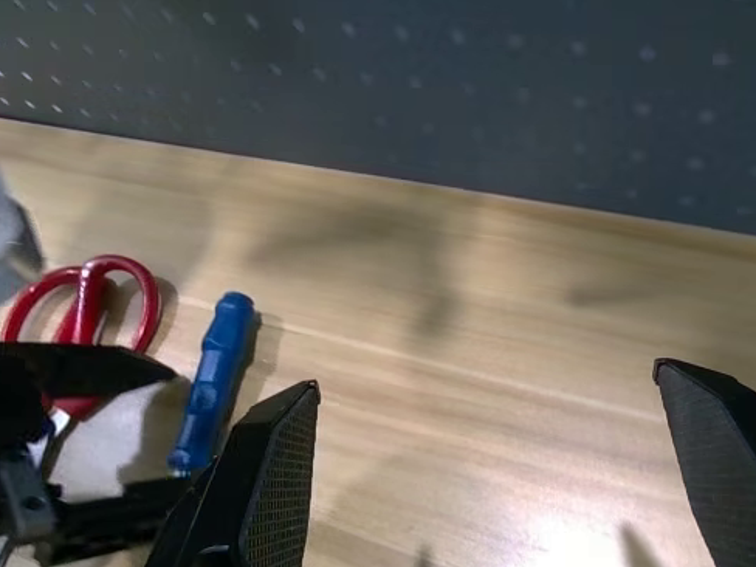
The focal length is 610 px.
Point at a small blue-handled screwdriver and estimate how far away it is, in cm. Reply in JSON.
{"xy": [226, 336], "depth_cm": 25.4}
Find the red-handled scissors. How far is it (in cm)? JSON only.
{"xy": [82, 321], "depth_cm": 28.0}
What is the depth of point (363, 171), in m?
0.304
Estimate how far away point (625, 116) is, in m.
0.221
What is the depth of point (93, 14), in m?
0.262
